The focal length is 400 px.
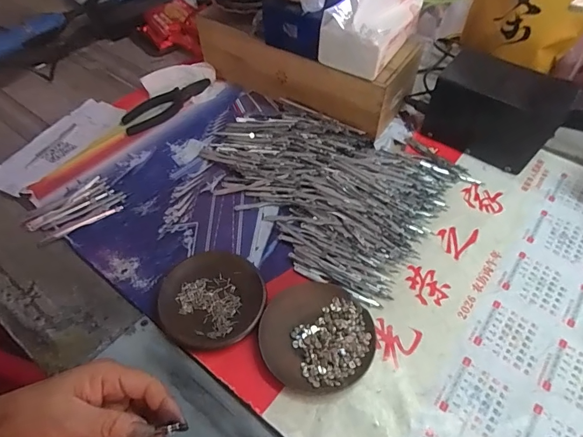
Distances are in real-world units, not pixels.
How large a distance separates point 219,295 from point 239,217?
0.12 meters

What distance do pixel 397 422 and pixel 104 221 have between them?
1.355 feet

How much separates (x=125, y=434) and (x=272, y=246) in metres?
0.25

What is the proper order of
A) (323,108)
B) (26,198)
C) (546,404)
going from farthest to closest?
(323,108) > (26,198) > (546,404)

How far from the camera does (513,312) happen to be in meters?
0.44

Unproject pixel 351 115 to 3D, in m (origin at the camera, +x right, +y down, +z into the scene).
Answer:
(0.090, -0.153, 0.596)

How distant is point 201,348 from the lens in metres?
0.40

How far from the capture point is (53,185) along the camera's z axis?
55.3cm

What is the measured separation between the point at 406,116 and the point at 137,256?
18.18 inches

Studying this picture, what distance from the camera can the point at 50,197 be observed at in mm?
535

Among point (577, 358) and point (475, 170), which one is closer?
point (577, 358)

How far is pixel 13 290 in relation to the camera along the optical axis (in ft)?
1.49

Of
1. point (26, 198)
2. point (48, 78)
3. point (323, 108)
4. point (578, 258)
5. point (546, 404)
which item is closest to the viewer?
point (546, 404)

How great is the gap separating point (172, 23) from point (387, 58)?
18.42 inches

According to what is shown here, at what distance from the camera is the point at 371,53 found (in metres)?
0.50

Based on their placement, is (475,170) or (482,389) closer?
(482,389)

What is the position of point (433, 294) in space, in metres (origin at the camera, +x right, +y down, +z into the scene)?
(0.161, 0.086, 0.454)

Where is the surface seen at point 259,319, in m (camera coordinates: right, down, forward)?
(-0.033, 0.106, 0.420)

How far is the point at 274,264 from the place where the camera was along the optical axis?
0.48m

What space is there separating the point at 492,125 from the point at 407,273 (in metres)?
0.24

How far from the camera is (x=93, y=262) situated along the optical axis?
47.5 centimetres

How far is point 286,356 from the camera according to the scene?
0.40m

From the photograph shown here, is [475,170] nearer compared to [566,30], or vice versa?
[475,170]
